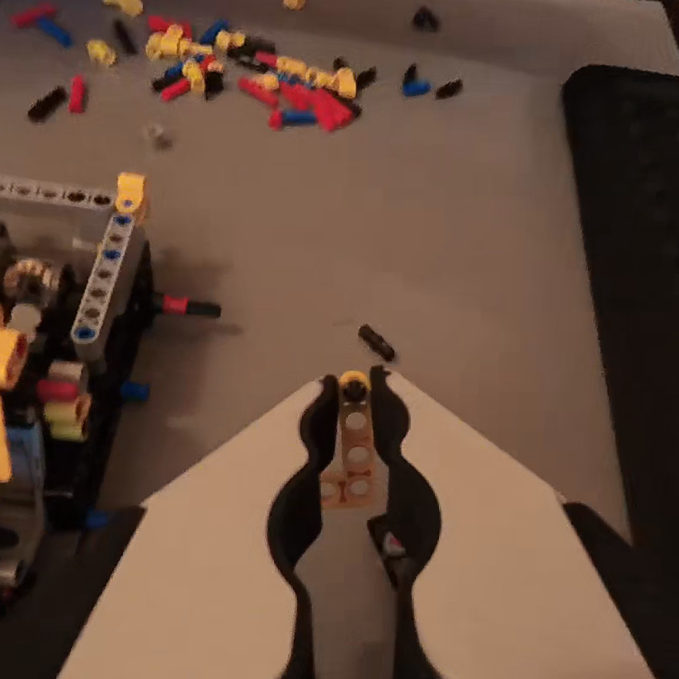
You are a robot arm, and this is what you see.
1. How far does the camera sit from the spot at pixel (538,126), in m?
Around 0.361 m.
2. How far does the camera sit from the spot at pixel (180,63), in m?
Around 0.360 m.
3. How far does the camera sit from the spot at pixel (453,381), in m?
Around 0.245 m.
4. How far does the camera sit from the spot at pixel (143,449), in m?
Around 0.214 m.
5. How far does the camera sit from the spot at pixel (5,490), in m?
Around 0.178 m.
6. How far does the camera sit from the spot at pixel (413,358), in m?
Around 0.251 m.
